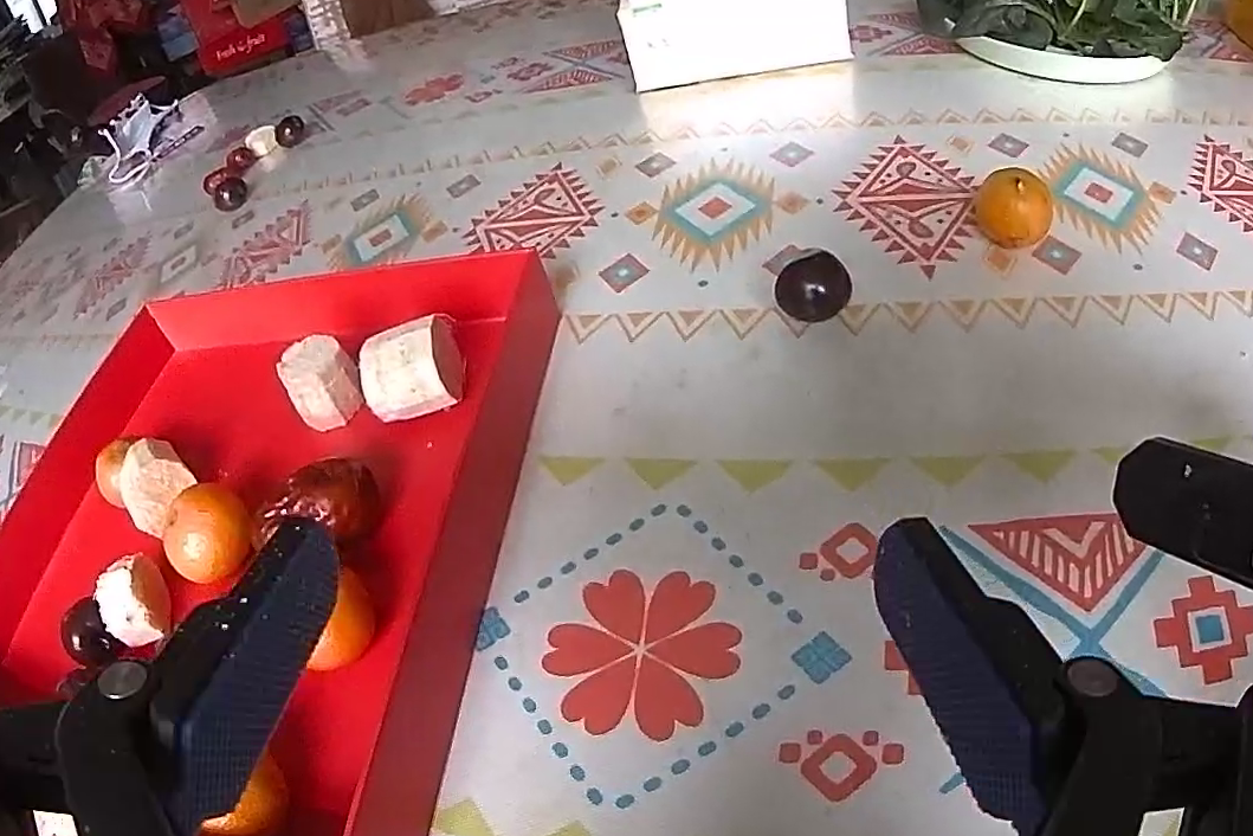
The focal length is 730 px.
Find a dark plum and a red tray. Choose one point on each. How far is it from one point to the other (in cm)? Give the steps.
Dark plum: pixel (813, 284), depth ≈ 24.9 cm
Red tray: pixel (493, 424), depth ≈ 22.6 cm
Offset across the image ≈ 11.7 cm
Depth offset = 24.9 − 22.6 = 2.3 cm
Straight-line distance = √(offset across the image² + depth offset²) = √(11.7² + 2.3²) = 11.9 cm
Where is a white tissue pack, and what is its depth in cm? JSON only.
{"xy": [730, 4], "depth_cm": 39.8}
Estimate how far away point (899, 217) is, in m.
0.295
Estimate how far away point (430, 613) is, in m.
0.174
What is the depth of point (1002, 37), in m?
0.361
